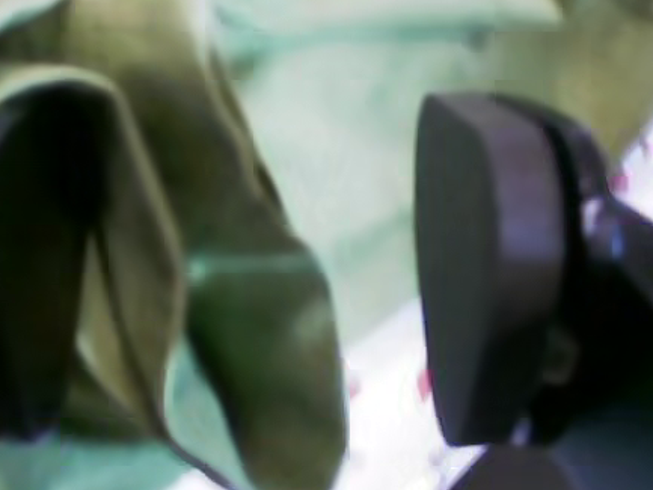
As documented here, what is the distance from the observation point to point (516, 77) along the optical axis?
23.7 cm

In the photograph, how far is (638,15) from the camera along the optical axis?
25.7 centimetres

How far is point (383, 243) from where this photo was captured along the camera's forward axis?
0.215 meters

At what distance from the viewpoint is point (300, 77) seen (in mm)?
187

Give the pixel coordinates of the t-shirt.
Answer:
[210, 281]

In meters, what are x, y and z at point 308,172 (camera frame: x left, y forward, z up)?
(0.005, 0.196, 0.018)

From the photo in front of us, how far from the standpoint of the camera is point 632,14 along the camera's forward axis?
257 mm

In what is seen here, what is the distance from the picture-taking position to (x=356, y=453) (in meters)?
0.228

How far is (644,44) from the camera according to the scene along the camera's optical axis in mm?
257

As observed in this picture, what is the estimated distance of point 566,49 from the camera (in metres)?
0.249
